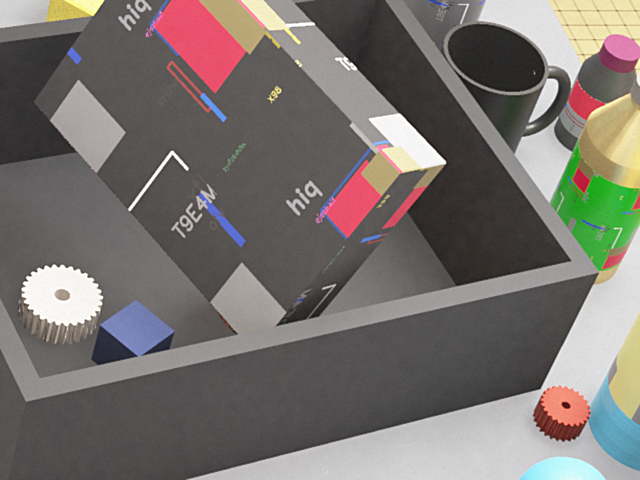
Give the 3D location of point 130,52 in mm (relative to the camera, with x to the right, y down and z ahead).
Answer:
(-119, -117, 1272)

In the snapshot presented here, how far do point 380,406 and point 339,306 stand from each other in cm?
11.1

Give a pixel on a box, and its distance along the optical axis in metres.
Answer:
(240,147), 1.239 metres

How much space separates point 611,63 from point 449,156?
0.606 ft

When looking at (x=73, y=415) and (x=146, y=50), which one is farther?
(x=146, y=50)

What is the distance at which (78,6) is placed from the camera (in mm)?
1505

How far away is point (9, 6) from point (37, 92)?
18.4cm

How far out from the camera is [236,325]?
1.26 m

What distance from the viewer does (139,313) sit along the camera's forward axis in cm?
130.9

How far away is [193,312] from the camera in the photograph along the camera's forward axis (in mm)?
1368

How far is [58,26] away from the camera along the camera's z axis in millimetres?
1356

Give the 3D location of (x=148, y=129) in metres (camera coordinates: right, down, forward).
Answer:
(-0.107, -0.069, 1.273)

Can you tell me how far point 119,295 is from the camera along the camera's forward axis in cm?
136.2

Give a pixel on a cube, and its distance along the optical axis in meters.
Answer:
[131,335], 1.294 meters

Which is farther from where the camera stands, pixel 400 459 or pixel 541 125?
pixel 541 125

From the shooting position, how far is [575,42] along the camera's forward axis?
305.9 centimetres

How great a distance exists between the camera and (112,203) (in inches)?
55.93

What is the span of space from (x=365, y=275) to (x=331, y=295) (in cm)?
15.9

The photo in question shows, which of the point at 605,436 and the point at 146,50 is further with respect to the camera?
the point at 605,436
